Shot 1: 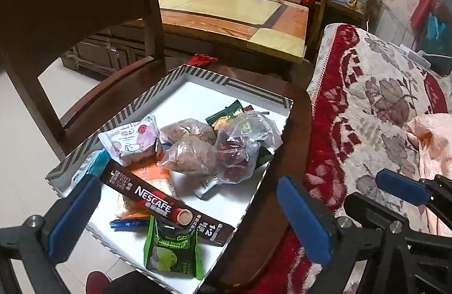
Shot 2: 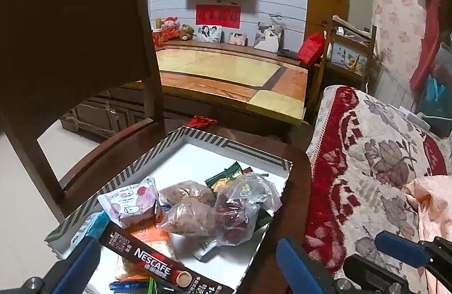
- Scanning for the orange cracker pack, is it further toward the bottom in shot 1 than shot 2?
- No
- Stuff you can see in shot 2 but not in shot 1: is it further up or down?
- Up
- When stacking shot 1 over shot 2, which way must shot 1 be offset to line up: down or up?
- Down
